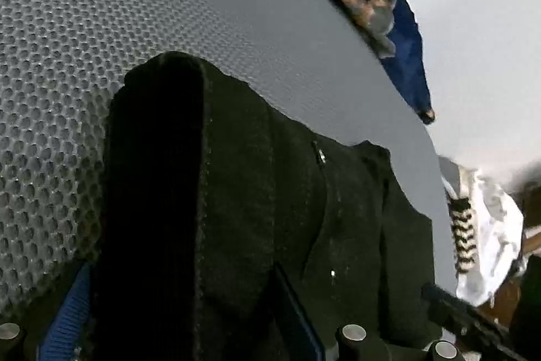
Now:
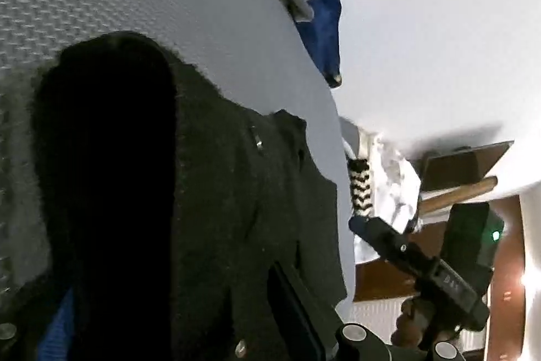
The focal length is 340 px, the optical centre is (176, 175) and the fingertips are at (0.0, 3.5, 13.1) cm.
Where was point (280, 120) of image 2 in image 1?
[363, 150]
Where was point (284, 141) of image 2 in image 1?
[368, 170]
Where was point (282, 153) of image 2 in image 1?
[364, 180]
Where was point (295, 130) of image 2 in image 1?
[378, 158]
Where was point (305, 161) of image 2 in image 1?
[391, 190]
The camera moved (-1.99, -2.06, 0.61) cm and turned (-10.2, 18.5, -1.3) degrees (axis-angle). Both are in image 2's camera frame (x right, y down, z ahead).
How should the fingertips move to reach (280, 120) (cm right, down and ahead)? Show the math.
In image 1: (363, 150)
Lens distortion: too large to triangulate
Depth ≈ 32.4 cm
Right of the camera ≈ 10.3 cm
Down from the camera ≈ -5.5 cm
Offset = (right, down, depth) - fingertips = (10.3, -5.5, 32.4) - (0.0, 3.5, 13.1) = (10.3, -9.0, 19.3) cm
Between the fingers? no
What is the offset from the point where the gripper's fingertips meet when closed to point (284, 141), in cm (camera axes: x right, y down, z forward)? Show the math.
In image 1: (368, 170)
Lens distortion: too large to triangulate
Depth ≈ 31.0 cm
Right of the camera ≈ 10.2 cm
Down from the camera ≈ -3.3 cm
Offset = (right, down, depth) - fingertips = (10.2, -3.3, 31.0) - (0.0, 3.5, 13.1) = (10.2, -6.8, 17.9) cm
Between the fingers? no
